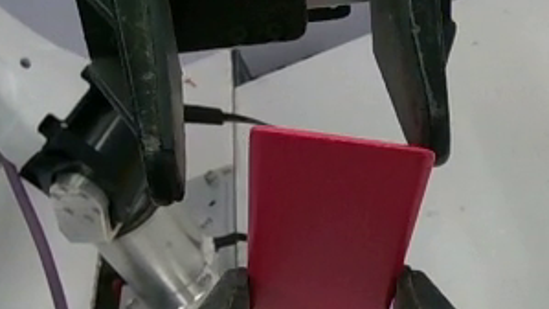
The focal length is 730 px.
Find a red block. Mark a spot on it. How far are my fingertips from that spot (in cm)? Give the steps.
Where the fingertips would meet: pixel (331, 268), depth ≈ 14.9 cm
Red block: pixel (333, 201), depth ≈ 12.8 cm
Ahead = object depth - fingertip depth = 12.8 - 14.9 = -2.1 cm
Right of the fingertips ≈ 0.1 cm
Down from the fingertips ≈ -1.4 cm
Straight-line distance = √(ahead² + right² + down²) = √((-2.1)² + 0.1² + (-1.4)²) = 2.5 cm
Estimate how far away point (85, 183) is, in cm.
41.3
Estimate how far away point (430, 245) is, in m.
0.488
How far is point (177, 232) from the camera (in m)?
0.490
